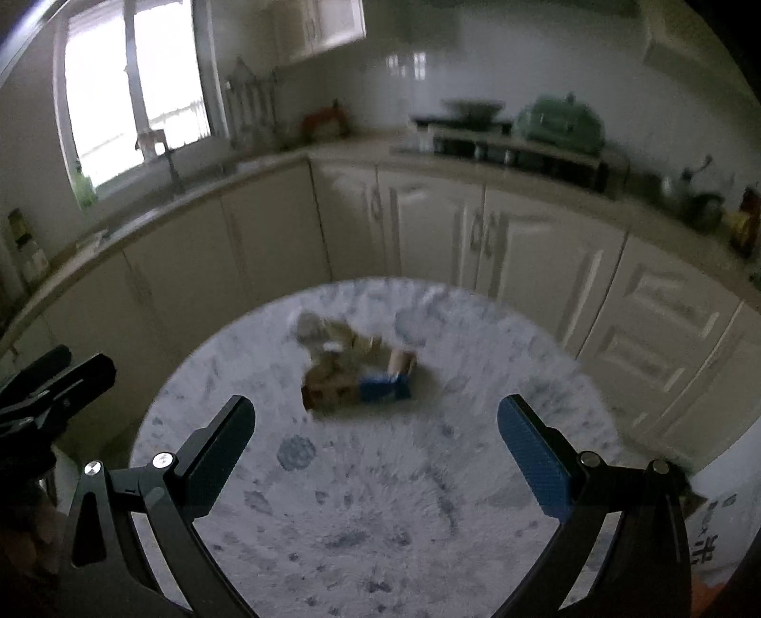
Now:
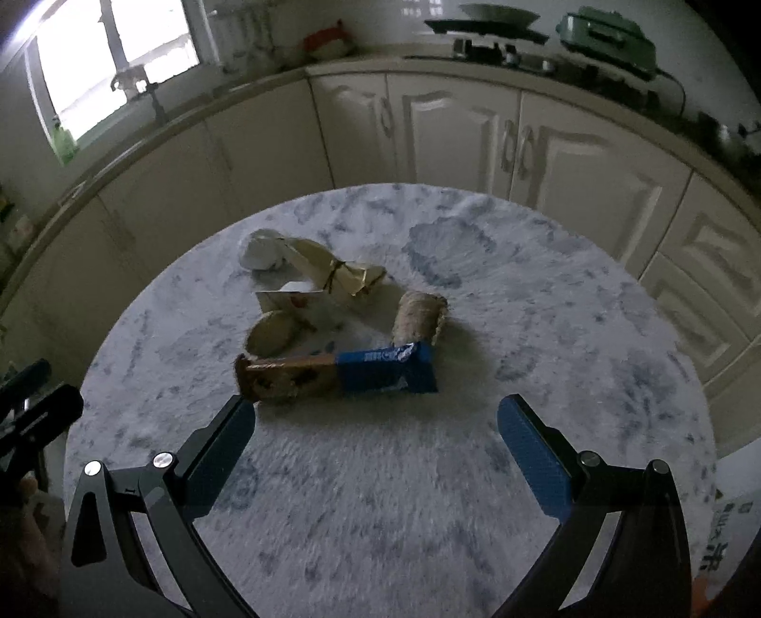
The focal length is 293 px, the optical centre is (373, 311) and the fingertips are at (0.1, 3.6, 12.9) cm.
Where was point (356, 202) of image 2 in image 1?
[361, 294]
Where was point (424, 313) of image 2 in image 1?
[404, 358]
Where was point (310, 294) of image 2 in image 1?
[340, 351]
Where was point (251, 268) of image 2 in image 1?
[298, 334]
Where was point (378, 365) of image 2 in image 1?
[381, 385]
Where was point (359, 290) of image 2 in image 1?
[368, 349]
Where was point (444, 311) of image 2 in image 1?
[414, 359]
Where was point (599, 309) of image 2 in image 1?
[512, 352]
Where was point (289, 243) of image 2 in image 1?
[322, 320]
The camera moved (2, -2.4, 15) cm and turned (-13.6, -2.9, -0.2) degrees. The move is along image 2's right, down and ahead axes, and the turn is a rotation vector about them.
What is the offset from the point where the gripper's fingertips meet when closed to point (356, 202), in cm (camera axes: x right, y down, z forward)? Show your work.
In image 1: (361, 294)
Lens distortion: small
With the camera's turn undone = (361, 294) rotated by (13.6, 2.9, 0.2) degrees = (376, 222)
Shift in x = 376 - 356 = 20 px
Pixels from centre = 376 - 373 = 3 px
Depth = (focal length * move right - pixels from centre * move ahead) / shift = (293 * 2 - 3 * 15) / 20 = (586 - 45) / 20 = 541 / 20 = 27.1 cm
Right of the camera ≈ -1.7 cm
Down from the camera ≈ -10.6 cm
From the fingertips = (right, down, depth) - fingertips = (-1.7, -10.6, 27.1) - (0.1, 3.6, 12.9) = (-1.8, -14.2, 14.2) cm
Between the fingers? no
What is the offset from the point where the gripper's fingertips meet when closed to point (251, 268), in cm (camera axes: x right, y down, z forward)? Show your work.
In image 1: (298, 334)
Lens distortion: too large to triangulate
Depth ≈ 22.1 cm
Right of the camera ≈ -9.9 cm
Down from the camera ≈ -3.5 cm
From the fingertips = (right, down, depth) - fingertips = (-9.9, -3.5, 22.1) - (0.1, 3.6, 12.9) = (-10.0, -7.1, 9.2) cm
Between the fingers? no
